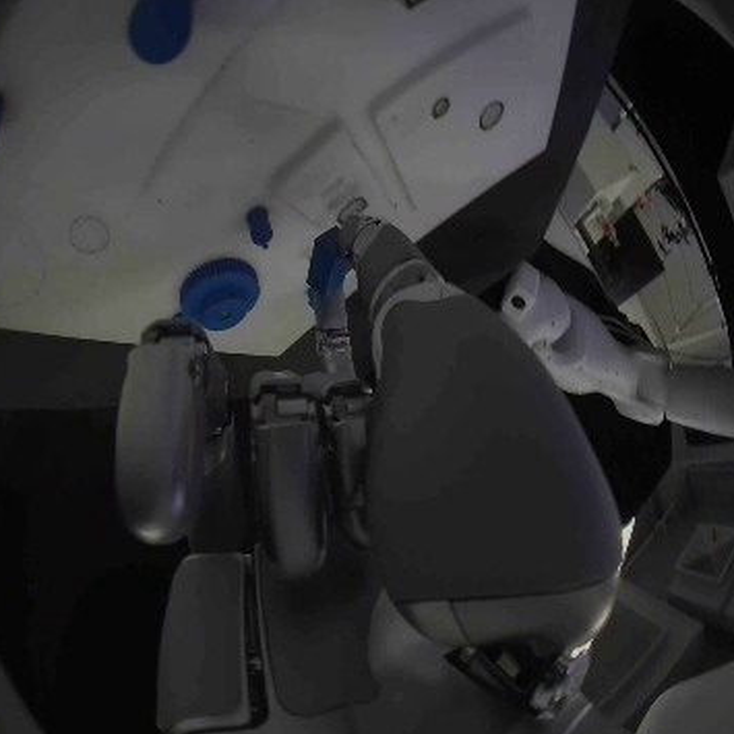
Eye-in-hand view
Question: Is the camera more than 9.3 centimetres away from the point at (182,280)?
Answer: Yes

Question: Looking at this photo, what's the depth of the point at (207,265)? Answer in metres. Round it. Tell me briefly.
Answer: From the lens, the point at (207,265) is about 0.17 metres away.

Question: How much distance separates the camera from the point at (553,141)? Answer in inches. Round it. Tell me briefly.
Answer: In this image, the depth of the point at (553,141) is roughly 9 inches.

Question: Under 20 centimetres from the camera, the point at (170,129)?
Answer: Yes

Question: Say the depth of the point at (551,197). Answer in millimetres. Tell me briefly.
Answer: The estimated depth of the point at (551,197) from the camera is 339 millimetres.

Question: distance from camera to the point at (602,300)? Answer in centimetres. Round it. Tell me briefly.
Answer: Looking through the camera, the point at (602,300) is about 105 centimetres away.

